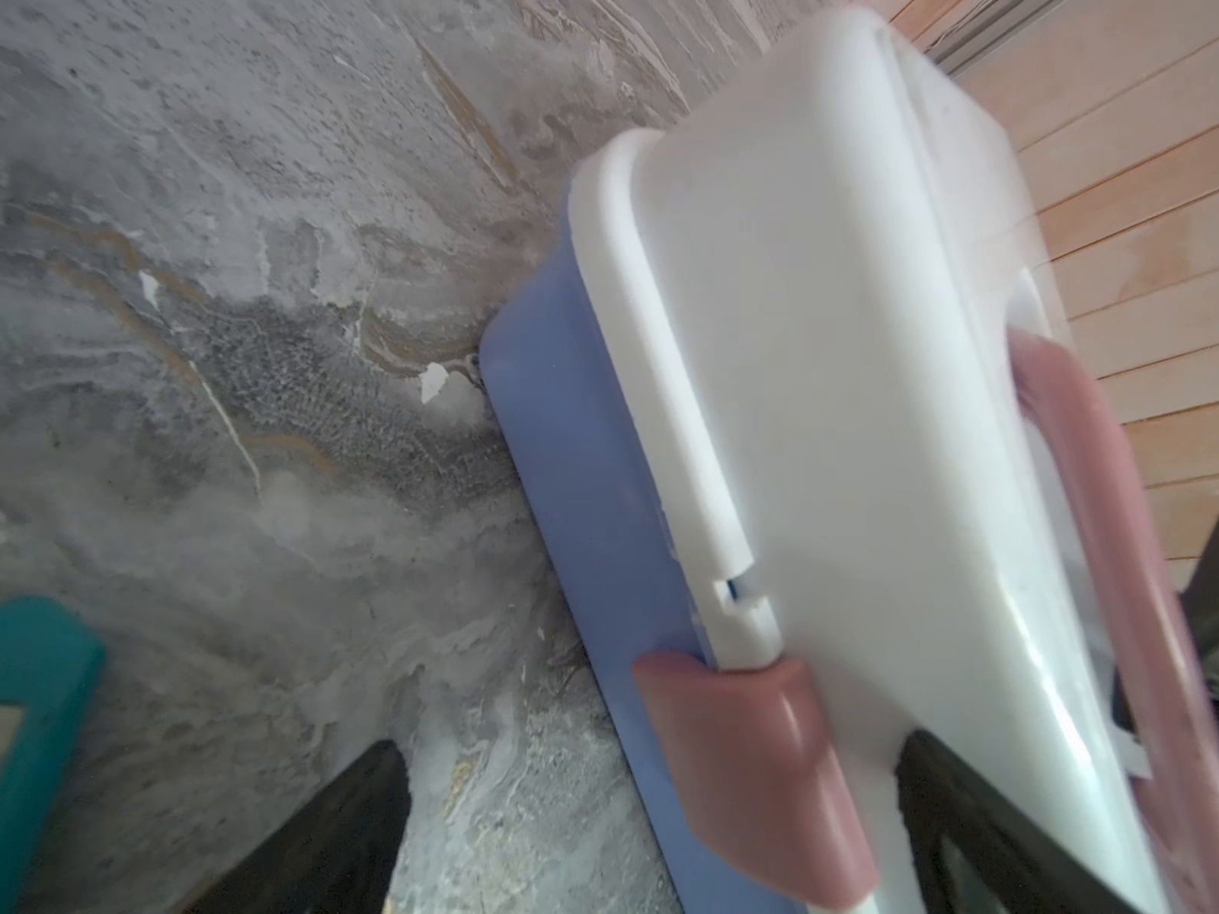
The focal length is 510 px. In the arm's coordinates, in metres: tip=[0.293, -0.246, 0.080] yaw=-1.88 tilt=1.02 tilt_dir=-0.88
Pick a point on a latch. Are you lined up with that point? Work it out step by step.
Latch: at (750, 752)
Where the gripper would land, going straight down: (480, 731)
Error right in the picture ≈ 0.025 m
Error up in the picture ≈ 0.000 m
Picture right, in the arm's axes = (cos(yaw), sin(yaw)) = (cos(-1.88), sin(-1.88)) = (-0.304, -0.953)
Picture up, in the arm's axes = (-sin(yaw), cos(yaw)) = (0.953, -0.304)
Move = error right × picture right + error up × picture up = 0.025 × (-0.304, -0.953) + 0.000 × (0.953, -0.304) = (-0.008, -0.024) m
Target = tip + move = (0.293, -0.246) + (-0.008, -0.024) = (0.285, -0.270) m
Length of the move = √((-0.008)² + (-0.024)²) = 0.025 m
Lined up (within 0.02 m)? 0.025 ≥ 0.02, so no
